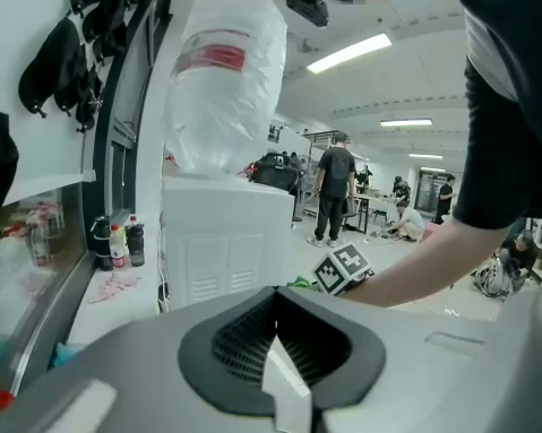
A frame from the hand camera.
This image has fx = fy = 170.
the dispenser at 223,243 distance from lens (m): 0.32
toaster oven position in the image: Not in this picture
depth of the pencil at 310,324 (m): Not found
